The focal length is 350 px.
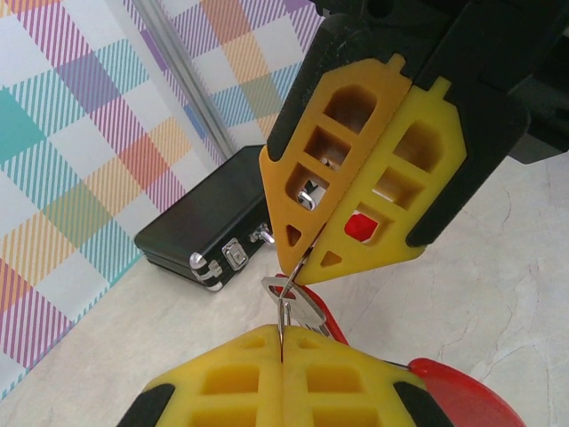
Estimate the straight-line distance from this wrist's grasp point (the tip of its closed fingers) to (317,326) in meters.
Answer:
0.033

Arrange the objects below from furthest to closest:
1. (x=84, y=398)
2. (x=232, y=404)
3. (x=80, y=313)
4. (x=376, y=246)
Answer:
(x=80, y=313), (x=84, y=398), (x=376, y=246), (x=232, y=404)

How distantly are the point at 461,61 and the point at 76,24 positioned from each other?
768mm

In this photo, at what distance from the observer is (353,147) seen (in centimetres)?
8.6

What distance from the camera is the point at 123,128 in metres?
0.700

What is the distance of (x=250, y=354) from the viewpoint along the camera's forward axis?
75 mm

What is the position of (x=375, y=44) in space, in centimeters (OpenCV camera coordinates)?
(2.2, -3.9, 7.9)

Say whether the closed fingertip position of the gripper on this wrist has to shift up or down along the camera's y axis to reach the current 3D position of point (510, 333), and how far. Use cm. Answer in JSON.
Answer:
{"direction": "down", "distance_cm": 5.9}

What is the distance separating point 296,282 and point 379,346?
24.5 cm

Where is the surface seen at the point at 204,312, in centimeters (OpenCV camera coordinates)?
(-9.7, 12.7, 45.2)

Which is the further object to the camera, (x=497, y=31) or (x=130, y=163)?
(x=130, y=163)

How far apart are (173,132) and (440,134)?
793 mm

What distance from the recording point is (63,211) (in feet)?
1.964

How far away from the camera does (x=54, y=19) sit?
1.992 feet

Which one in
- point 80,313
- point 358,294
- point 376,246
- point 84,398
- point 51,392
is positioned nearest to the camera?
point 376,246

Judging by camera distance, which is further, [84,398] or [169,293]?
[169,293]

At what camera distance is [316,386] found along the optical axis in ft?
0.234

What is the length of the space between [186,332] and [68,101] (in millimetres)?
472

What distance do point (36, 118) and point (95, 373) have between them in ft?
1.382

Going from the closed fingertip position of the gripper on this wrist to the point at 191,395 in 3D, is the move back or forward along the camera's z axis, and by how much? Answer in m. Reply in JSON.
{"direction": "back", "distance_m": 0.032}

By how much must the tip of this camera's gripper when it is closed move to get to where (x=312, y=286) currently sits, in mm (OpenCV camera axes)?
(38, 49, 316)

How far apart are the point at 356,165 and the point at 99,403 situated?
0.449 metres

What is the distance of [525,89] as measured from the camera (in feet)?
0.310

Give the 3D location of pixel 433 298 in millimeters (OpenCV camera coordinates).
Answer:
(145, 79, 328)

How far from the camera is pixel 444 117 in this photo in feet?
0.256

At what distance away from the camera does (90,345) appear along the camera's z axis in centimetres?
49.7

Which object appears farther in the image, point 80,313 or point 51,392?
point 80,313
